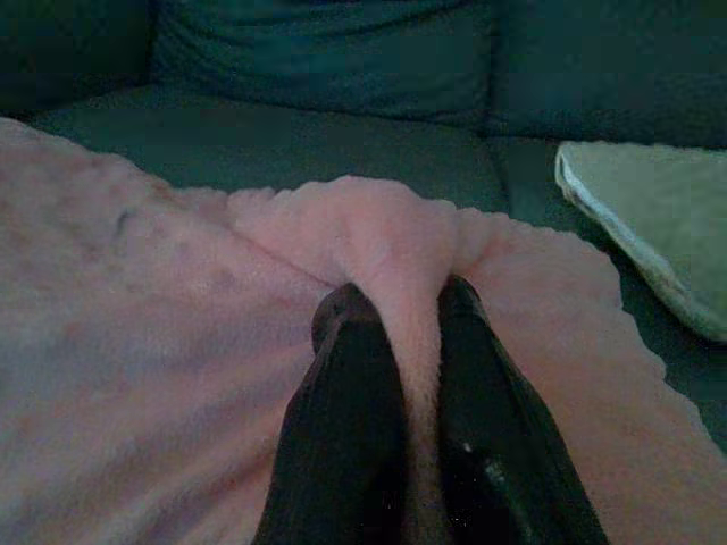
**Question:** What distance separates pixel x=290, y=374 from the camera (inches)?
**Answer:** 3.7 in.

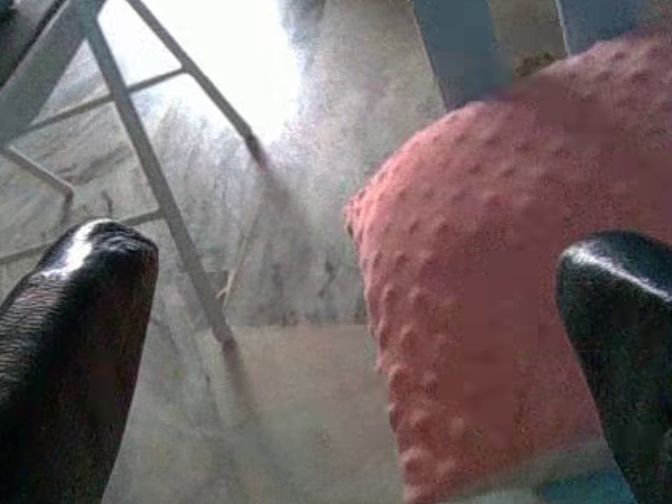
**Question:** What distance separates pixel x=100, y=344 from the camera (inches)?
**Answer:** 3.0 in.

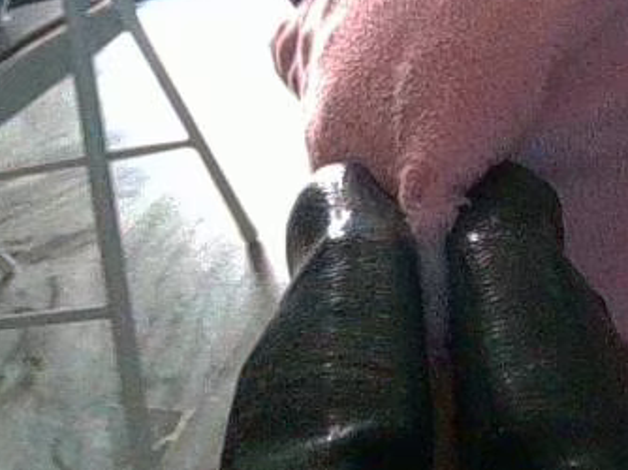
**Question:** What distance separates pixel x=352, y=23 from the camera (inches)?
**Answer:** 4.1 in.

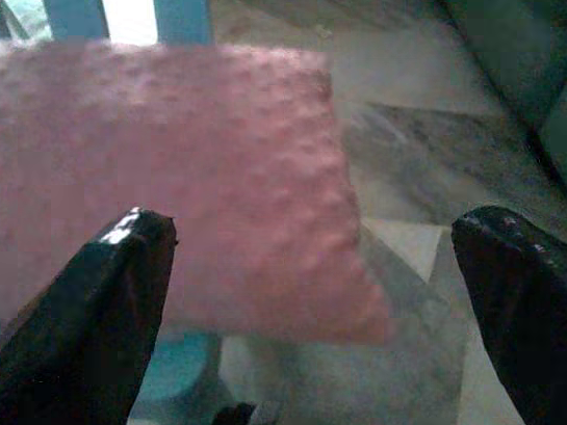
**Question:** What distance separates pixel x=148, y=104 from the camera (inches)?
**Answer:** 9.9 in.

